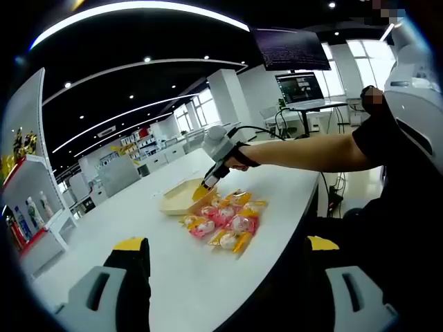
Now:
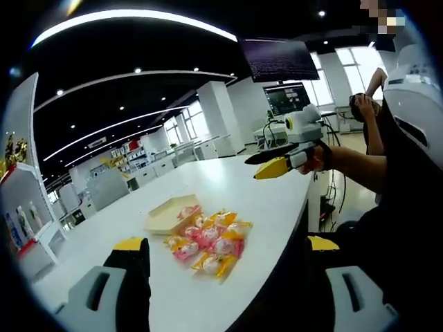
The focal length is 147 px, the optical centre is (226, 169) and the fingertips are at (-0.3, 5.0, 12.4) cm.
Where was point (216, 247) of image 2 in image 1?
[233, 224]
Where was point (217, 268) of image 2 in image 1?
[234, 244]
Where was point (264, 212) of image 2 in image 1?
[278, 193]
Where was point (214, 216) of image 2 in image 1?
[229, 196]
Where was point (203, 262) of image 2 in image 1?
[220, 238]
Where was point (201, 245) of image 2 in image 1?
[218, 223]
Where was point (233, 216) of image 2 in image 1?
[248, 196]
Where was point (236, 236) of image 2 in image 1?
[252, 214]
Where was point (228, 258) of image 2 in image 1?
[244, 234]
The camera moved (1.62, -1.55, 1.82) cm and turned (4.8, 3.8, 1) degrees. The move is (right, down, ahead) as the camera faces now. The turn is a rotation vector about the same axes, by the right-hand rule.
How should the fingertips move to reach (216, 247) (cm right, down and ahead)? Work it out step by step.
Same point in image 1: (233, 224)
Lens distortion: small
Without the rotation = (233, 224) rotated by (-4.8, -3.8, -1) degrees = (224, 238)
Shift in y = 238 − 247 = -9 px, too small to triangulate
Estimated depth ≈ 24.4 cm
Right of the camera ≈ -1.8 cm
Down from the camera ≈ 14.6 cm
From the fingertips = (right, down, depth) − fingertips = (-1.8, 14.6, 24.4) − (-0.3, 5.0, 12.4) = (-1.5, 9.6, 12.0) cm
Between the fingers? no
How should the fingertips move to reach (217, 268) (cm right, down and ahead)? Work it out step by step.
Same point in image 1: (234, 244)
Lens distortion: too large to triangulate
Estimated depth ≈ 20.1 cm
Right of the camera ≈ -1.4 cm
Down from the camera ≈ 16.4 cm
From the fingertips = (right, down, depth) − fingertips = (-1.4, 16.4, 20.1) − (-0.3, 5.0, 12.4) = (-1.1, 11.4, 7.7) cm
Between the fingers? no
